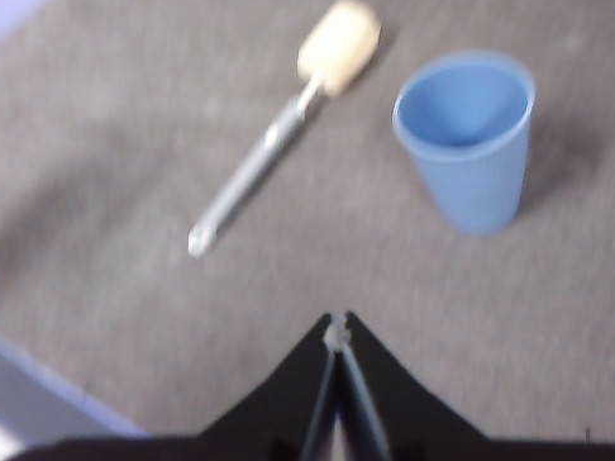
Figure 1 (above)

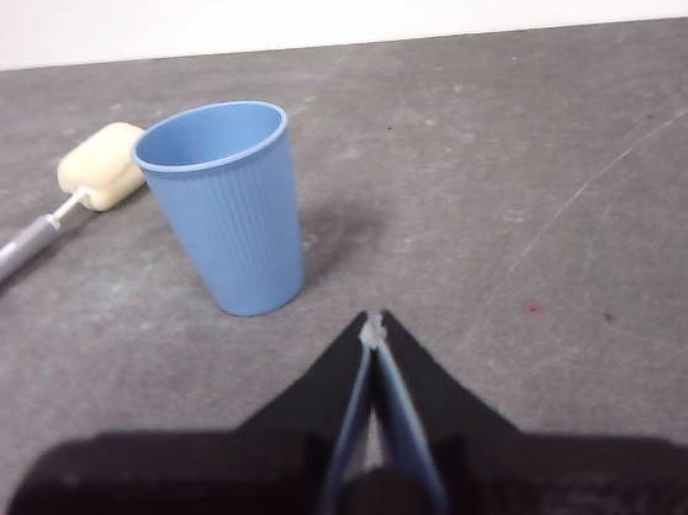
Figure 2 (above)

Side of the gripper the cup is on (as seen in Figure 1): right
